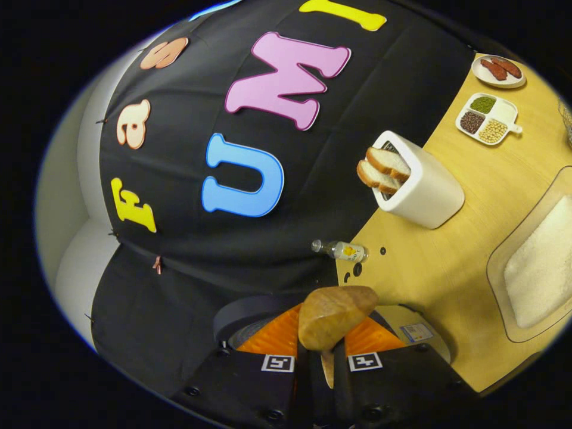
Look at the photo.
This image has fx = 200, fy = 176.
Please tell me whether the light wooden table at pixel (442, 263) or point (293, 226) is farther from the camera.
A: point (293, 226)
B: the light wooden table at pixel (442, 263)
Answer: A
Please tell me whether point (377, 152) or point (214, 164) is farther from the camera.
A: point (377, 152)
B: point (214, 164)
Answer: B
Please tell me whether point (468, 192) or point (258, 195) is farther from the camera.
A: point (468, 192)
B: point (258, 195)
Answer: B
Please tell me whether point (315, 103) or point (306, 156) is farther from the camera.
A: point (315, 103)
B: point (306, 156)
Answer: B
Point (306, 156) to the light wooden table at pixel (442, 263), how far?
A: 801 millimetres
B: 1188 millimetres
C: 540 millimetres
D: 364 millimetres
Answer: C
Let me check the distance from point (293, 226) to point (258, 195).
A: 326 millimetres
B: 211 millimetres
C: 136 millimetres
Answer: B
